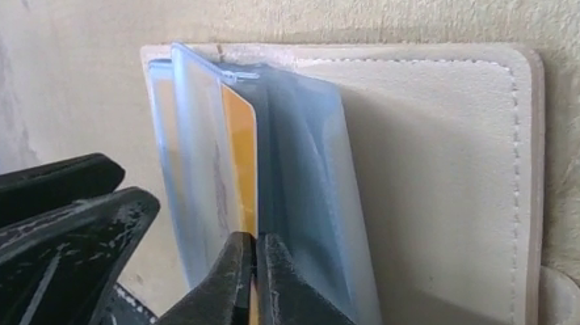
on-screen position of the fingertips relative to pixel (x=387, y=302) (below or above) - above
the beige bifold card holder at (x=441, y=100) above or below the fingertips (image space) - above
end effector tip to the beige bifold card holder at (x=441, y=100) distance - 6.2 centimetres
